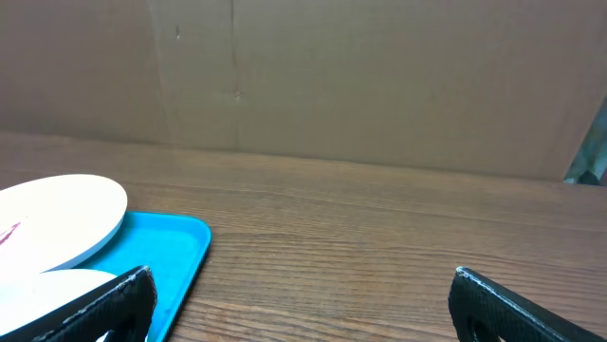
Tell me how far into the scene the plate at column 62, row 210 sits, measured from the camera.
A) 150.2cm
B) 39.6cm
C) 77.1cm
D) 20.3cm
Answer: B) 39.6cm
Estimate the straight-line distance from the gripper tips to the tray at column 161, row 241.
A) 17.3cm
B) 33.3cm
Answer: B) 33.3cm
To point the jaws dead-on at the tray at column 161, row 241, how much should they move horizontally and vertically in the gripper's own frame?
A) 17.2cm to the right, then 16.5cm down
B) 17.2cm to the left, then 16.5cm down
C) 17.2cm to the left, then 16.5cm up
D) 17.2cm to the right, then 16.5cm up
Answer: B) 17.2cm to the left, then 16.5cm down
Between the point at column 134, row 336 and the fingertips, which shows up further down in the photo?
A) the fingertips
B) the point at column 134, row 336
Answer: B) the point at column 134, row 336
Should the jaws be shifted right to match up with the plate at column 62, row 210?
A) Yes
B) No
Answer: B) No
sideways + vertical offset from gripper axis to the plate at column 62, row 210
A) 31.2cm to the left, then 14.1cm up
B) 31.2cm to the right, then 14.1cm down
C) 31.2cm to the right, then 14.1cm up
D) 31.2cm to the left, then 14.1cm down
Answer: D) 31.2cm to the left, then 14.1cm down
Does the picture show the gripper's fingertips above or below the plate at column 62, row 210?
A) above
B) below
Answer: B) below
